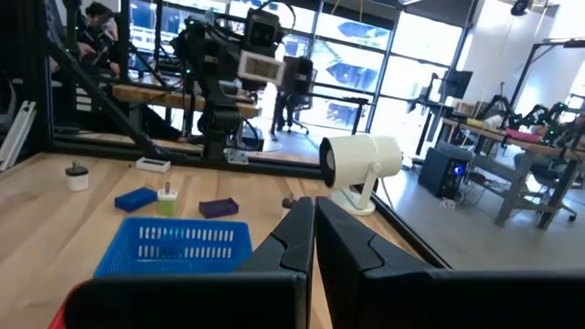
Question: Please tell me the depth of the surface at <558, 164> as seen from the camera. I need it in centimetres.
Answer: Estimated at 285.6 centimetres.

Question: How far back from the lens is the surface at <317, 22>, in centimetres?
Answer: 406.0 centimetres or so.

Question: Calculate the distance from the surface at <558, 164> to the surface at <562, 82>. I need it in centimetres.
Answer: 115.4 centimetres or so.

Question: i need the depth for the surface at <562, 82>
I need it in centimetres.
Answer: The depth is 334.1 centimetres.

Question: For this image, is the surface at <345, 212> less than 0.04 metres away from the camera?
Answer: no

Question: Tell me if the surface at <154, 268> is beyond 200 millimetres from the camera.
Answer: yes

